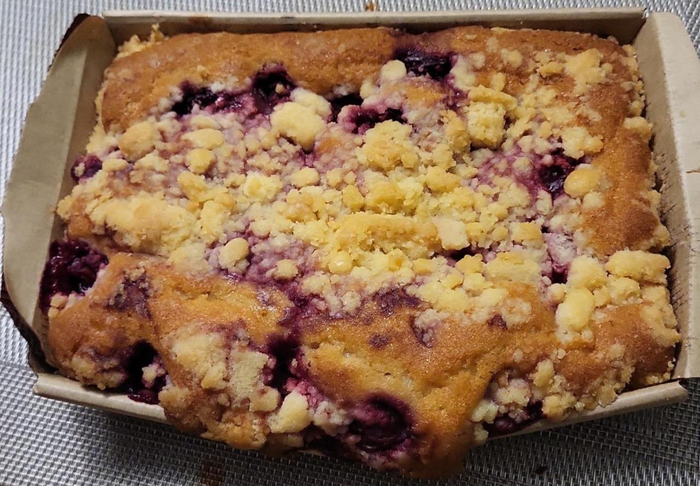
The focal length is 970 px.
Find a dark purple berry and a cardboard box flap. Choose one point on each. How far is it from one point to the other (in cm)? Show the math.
Dark purple berry: at (69, 269), depth ≈ 29.1 cm
Cardboard box flap: at (414, 19), depth ≈ 30.2 cm
Offset across the image ≈ 13.0 cm
Depth offset = 30.2 - 29.1 = 1.1 cm
Total distance = √(offset across the image² + depth offset²) = √(13.0² + 1.1²) = 13.0 cm
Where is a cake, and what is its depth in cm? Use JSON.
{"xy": [363, 237], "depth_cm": 27.5}
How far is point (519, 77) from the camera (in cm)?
29.5
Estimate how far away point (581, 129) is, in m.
0.287
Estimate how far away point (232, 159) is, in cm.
29.1
